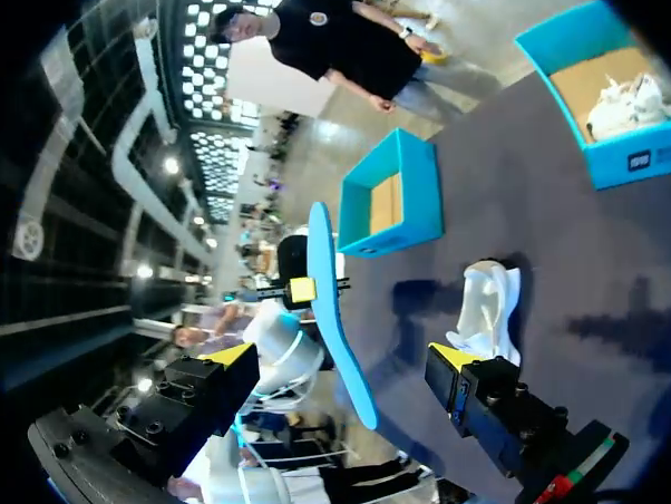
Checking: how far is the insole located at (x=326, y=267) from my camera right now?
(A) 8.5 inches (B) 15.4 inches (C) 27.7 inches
A
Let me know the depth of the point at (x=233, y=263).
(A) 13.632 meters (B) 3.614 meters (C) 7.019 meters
C
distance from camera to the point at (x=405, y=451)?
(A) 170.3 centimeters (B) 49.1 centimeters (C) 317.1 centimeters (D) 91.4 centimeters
B
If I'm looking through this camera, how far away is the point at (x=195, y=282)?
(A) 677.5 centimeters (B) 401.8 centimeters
A
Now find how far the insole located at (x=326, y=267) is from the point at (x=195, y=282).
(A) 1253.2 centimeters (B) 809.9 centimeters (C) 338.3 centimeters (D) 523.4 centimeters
B
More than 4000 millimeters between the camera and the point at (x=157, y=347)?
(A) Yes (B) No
A
